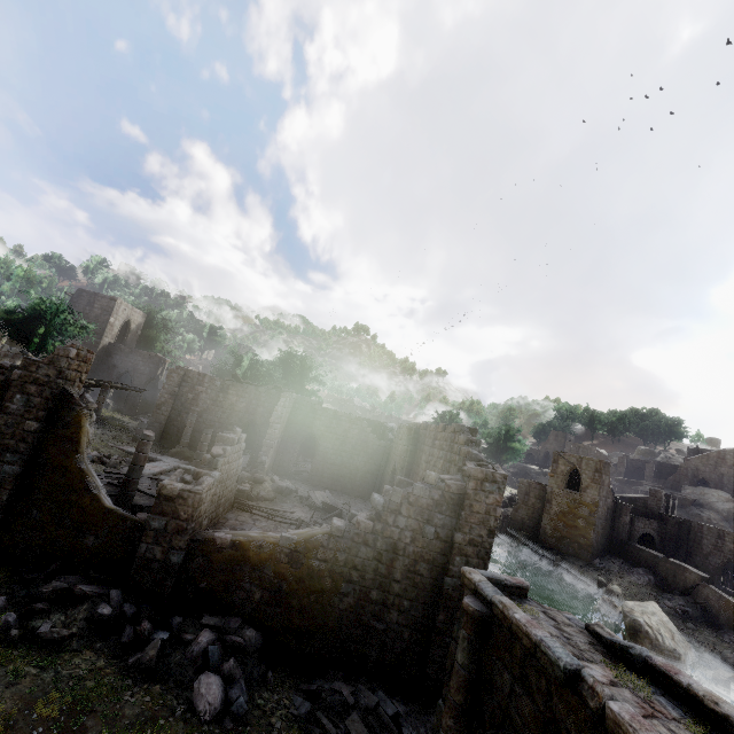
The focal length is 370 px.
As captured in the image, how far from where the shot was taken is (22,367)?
38.9 ft

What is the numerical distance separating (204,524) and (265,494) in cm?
783

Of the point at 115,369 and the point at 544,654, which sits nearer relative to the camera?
the point at 544,654

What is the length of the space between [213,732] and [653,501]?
54906 mm

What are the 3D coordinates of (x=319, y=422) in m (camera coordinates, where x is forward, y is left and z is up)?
(32.00, 4.15, -4.85)

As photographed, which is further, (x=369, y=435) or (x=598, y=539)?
(x=598, y=539)

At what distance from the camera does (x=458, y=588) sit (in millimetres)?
12023

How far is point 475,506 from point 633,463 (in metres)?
86.2

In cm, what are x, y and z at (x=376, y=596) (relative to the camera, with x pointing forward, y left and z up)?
(1212, -32, -759)

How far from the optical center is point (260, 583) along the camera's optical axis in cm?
1177

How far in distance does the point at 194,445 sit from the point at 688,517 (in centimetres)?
7658

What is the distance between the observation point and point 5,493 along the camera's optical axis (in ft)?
37.0

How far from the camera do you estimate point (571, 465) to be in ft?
147

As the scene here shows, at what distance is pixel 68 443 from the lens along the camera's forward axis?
11930 mm

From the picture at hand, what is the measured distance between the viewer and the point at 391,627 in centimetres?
1202

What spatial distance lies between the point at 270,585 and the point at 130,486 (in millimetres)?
7135

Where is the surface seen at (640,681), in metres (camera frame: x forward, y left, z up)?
(6.15, -4.59, -5.28)

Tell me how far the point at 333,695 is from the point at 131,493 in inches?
404

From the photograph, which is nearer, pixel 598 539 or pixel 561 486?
pixel 598 539

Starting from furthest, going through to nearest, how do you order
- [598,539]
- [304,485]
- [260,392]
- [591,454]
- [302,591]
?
[591,454], [598,539], [260,392], [304,485], [302,591]

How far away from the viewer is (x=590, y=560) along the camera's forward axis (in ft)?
132

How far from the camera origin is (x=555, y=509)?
4475 cm

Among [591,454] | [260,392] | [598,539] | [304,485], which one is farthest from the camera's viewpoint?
[591,454]
